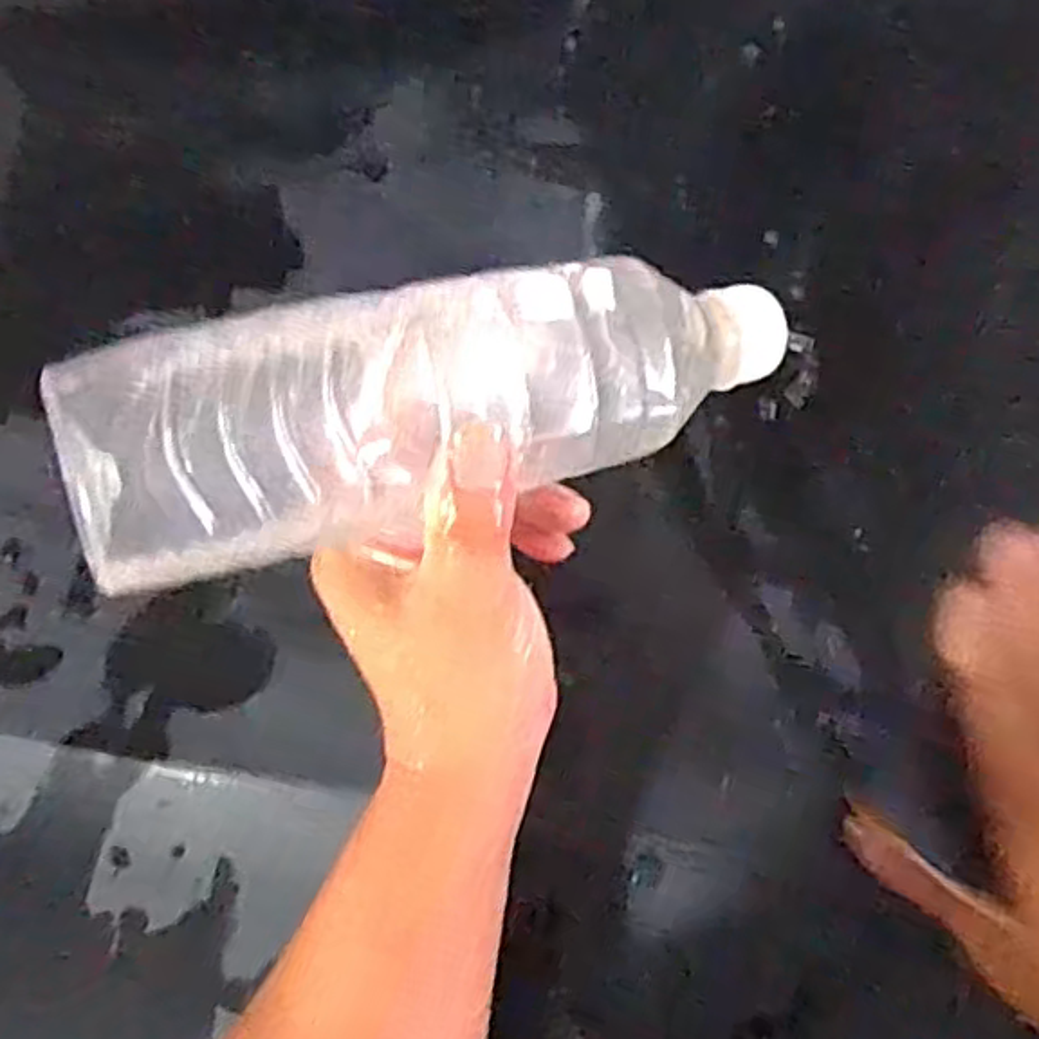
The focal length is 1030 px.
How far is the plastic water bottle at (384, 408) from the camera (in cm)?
29.4
